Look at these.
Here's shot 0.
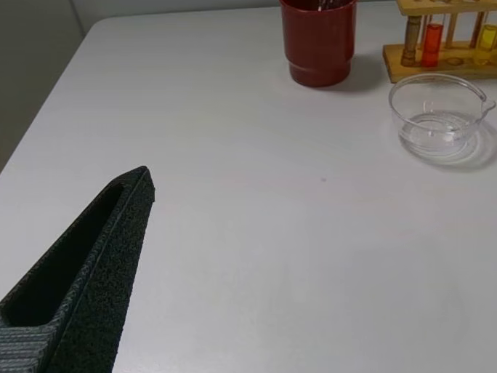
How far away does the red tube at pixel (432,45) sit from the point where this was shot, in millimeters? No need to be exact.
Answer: 486
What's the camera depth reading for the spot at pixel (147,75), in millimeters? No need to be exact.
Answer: 571
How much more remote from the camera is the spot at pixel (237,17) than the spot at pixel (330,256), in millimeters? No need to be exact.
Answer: 313
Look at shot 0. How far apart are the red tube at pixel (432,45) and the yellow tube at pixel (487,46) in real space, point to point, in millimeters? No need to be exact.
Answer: 70
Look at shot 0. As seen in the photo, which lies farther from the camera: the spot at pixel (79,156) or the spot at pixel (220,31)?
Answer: spot at pixel (220,31)
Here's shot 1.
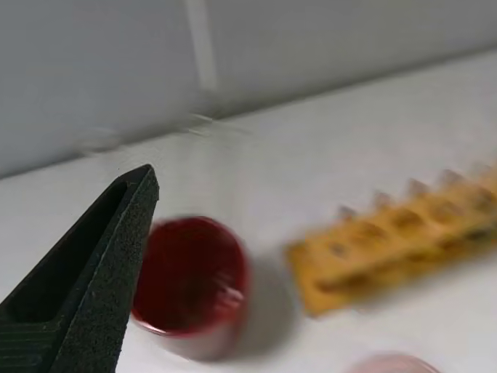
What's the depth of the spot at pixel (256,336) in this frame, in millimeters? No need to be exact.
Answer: 371
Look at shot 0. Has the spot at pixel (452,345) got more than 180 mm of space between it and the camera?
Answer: Yes
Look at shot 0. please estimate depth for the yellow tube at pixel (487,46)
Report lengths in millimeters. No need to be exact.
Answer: 498
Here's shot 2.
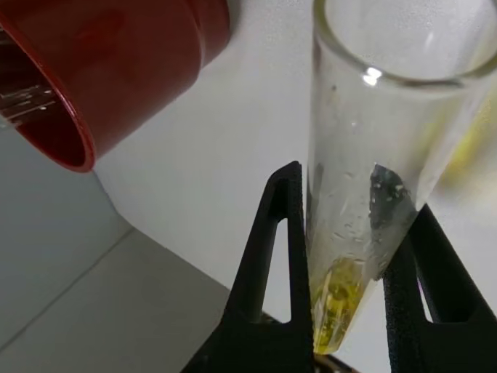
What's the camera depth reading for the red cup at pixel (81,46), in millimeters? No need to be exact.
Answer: 170
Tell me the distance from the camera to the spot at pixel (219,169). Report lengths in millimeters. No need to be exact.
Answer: 336
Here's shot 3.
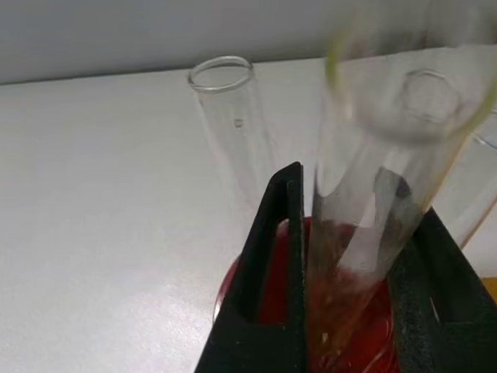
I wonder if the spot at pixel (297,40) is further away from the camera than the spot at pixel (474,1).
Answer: Yes
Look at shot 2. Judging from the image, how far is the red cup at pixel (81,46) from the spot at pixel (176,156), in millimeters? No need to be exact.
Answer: 201
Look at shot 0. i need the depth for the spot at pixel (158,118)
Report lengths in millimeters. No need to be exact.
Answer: 507
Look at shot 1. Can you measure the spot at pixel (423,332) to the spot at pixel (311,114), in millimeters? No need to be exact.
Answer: 244
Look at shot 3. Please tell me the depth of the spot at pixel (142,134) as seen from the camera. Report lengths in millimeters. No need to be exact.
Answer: 344
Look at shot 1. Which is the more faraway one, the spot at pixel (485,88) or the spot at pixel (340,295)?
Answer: spot at pixel (485,88)
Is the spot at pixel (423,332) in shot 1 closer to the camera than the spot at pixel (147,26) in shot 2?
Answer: No
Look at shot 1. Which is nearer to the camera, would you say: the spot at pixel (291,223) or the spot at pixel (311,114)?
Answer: spot at pixel (291,223)
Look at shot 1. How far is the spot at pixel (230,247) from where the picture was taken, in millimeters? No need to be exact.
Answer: 326
